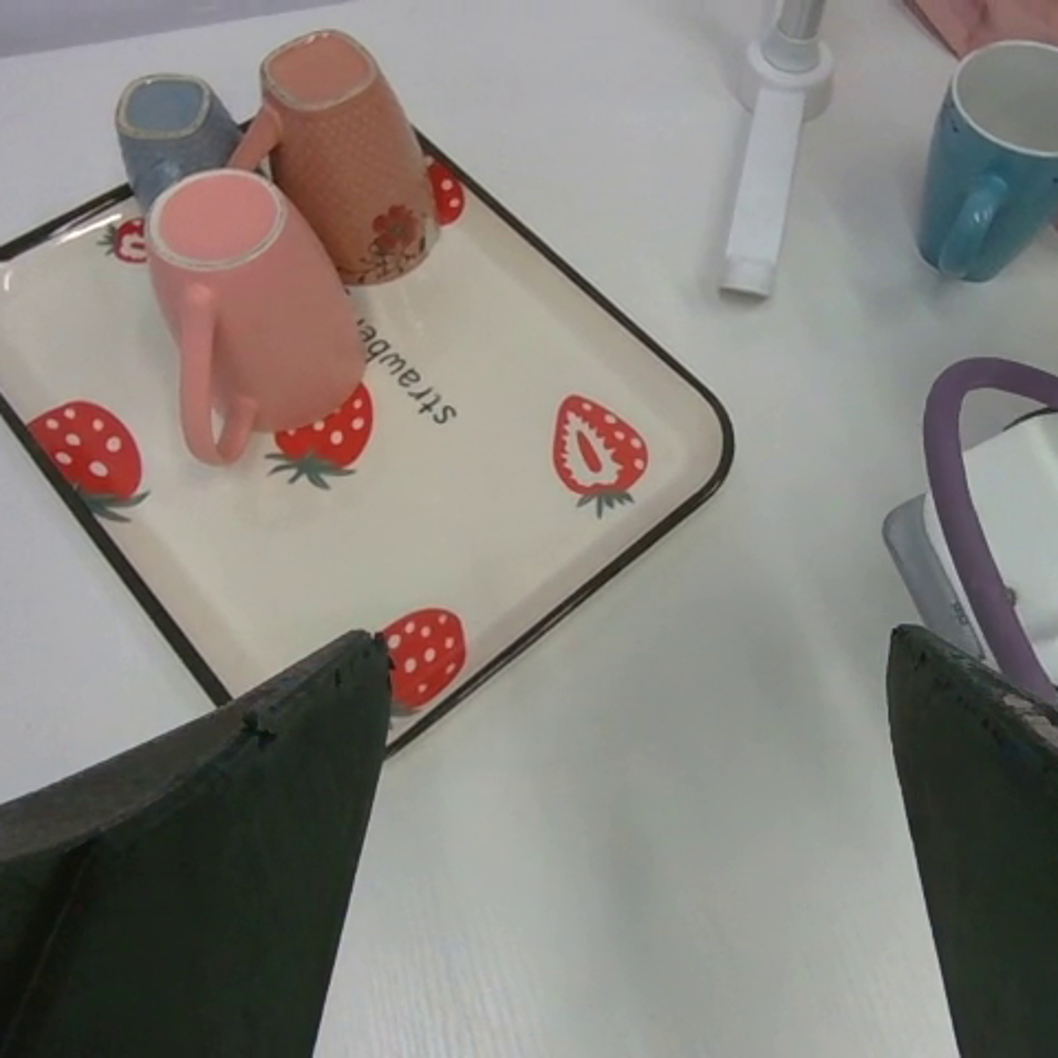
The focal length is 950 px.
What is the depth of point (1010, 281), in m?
0.537
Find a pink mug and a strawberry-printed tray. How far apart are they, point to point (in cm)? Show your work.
Pink mug: pixel (245, 285), depth: about 39.1 cm
Strawberry-printed tray: pixel (428, 519), depth: about 45.0 cm
Difference across the image: about 11.4 cm
Depth difference = 45.0 - 39.1 = 5.9 cm
Total distance = sqrt(difference across the image^2 + depth difference^2) = sqrt(11.4^2 + 5.9^2) = 12.8 cm
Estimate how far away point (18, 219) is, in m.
0.521
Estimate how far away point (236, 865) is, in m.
0.092
